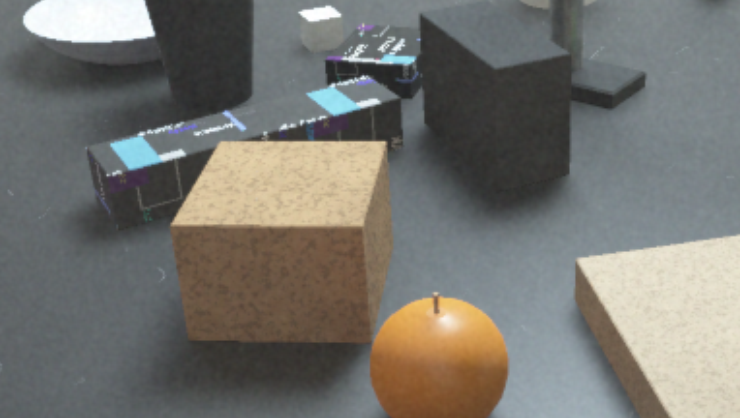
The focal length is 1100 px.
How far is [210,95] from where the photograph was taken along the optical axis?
0.849 metres

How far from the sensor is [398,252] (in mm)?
656

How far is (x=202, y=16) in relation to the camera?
81.0 cm

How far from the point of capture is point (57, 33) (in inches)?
38.93

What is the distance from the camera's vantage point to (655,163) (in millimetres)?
732

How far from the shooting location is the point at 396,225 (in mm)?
684

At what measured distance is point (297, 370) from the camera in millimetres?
564

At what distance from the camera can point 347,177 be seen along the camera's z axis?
1.940 feet

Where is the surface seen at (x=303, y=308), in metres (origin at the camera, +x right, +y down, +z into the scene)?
(-0.034, 0.051, 0.573)

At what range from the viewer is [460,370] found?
47.9cm

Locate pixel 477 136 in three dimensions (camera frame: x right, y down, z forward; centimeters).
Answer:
(7.1, -4.8, 72.0)
